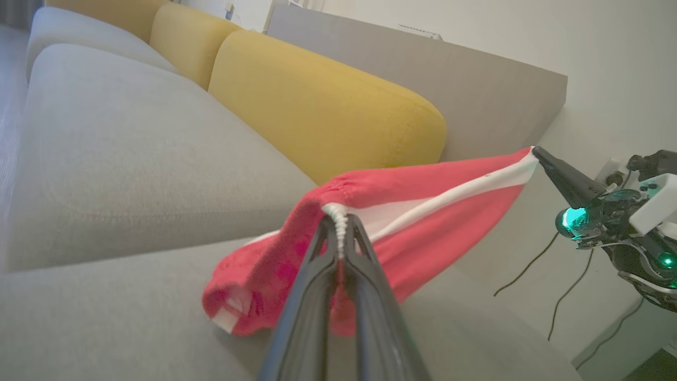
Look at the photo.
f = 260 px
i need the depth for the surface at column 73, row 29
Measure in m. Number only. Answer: 1.053
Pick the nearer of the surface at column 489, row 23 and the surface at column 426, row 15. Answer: surface at column 489, row 23
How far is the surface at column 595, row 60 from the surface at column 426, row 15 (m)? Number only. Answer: 0.693
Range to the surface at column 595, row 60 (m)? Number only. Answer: 0.811
